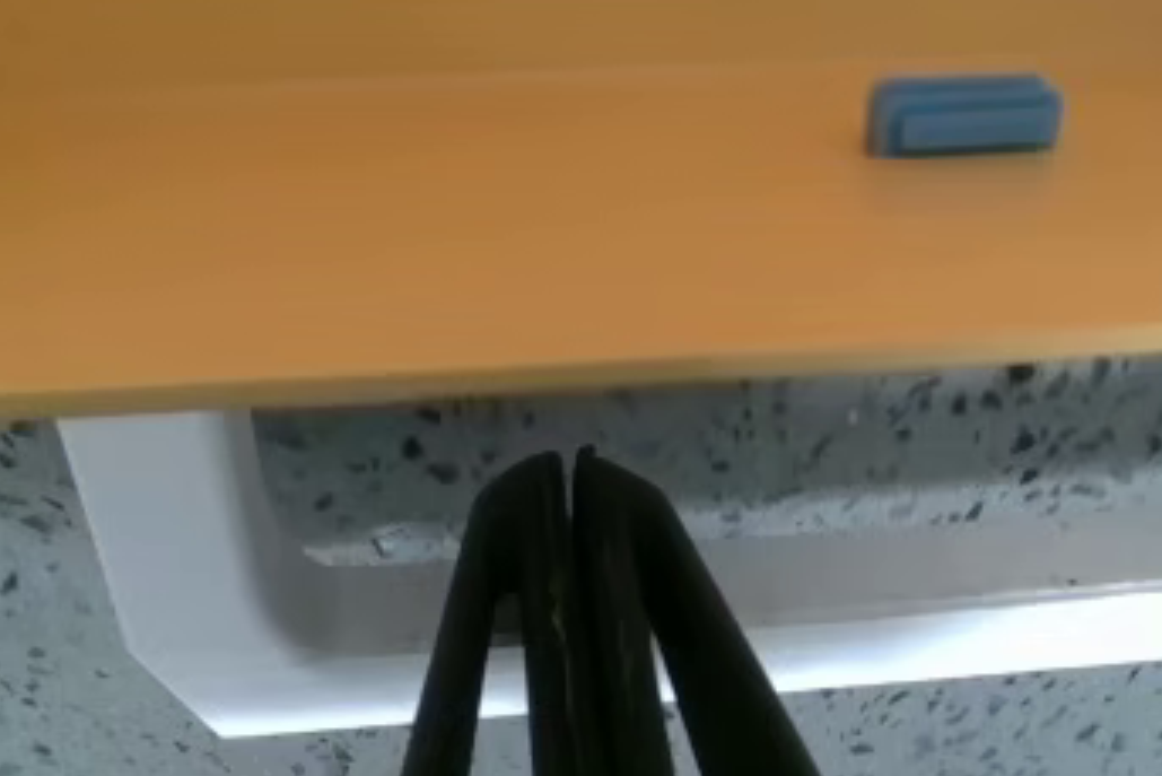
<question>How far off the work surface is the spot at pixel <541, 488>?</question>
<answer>2.2 centimetres.</answer>
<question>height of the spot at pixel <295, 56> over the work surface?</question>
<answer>0.0 centimetres.</answer>
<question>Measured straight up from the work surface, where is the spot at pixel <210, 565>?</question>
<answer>1.8 centimetres.</answer>
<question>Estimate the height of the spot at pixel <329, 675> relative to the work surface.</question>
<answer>1.9 centimetres.</answer>
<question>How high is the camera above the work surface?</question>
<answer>12.2 centimetres.</answer>
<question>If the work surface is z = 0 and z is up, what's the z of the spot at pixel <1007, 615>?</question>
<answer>1.6 centimetres.</answer>
